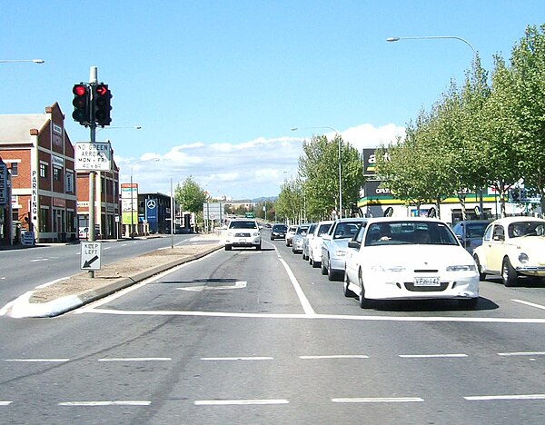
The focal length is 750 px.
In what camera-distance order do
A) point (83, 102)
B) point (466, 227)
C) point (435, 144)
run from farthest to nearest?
point (435, 144), point (466, 227), point (83, 102)

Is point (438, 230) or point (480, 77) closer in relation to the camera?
point (438, 230)

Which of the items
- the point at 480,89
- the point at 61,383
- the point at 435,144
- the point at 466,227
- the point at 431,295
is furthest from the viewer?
the point at 435,144

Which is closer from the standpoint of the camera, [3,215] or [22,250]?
[22,250]

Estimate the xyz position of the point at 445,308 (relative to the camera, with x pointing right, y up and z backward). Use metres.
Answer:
(3.12, -1.73, -13.60)

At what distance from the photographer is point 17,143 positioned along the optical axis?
238 ft

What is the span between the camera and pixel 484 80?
3494 centimetres

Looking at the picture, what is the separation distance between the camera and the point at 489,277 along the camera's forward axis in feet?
74.2

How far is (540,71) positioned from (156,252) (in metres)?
22.5

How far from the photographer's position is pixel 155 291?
17656 mm

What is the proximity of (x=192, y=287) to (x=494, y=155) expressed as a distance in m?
15.8

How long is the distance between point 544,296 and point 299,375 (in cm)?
984

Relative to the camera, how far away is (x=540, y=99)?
78.8ft

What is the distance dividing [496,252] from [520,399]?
13026 millimetres

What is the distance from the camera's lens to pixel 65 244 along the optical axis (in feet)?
224

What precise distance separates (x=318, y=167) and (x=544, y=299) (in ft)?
196

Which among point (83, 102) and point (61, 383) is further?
point (83, 102)

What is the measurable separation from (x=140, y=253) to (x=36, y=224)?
34.2 meters

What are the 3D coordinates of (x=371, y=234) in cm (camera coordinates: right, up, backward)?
(188, -42, -1438)

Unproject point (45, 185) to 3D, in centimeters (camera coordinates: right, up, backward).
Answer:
(-2260, 267, -7512)

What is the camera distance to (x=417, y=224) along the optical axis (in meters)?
14.3

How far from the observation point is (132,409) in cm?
665

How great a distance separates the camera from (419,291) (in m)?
12.6
